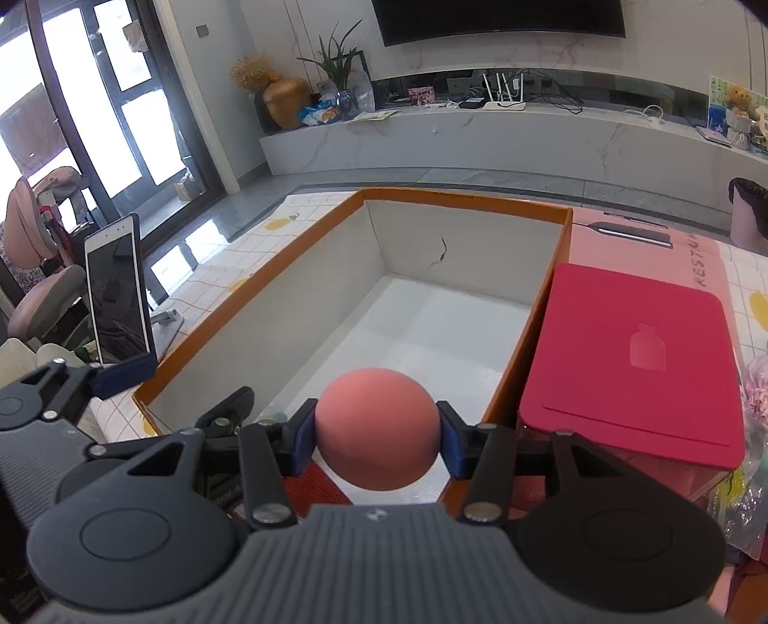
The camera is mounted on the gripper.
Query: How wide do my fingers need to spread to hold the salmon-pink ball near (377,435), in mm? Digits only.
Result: 42
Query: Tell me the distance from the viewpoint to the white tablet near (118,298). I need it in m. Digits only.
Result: 0.383
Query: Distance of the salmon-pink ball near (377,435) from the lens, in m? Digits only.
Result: 0.112
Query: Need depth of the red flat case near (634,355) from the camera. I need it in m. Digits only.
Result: 0.146
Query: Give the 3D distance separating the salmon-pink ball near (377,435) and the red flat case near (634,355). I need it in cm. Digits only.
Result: 13.3
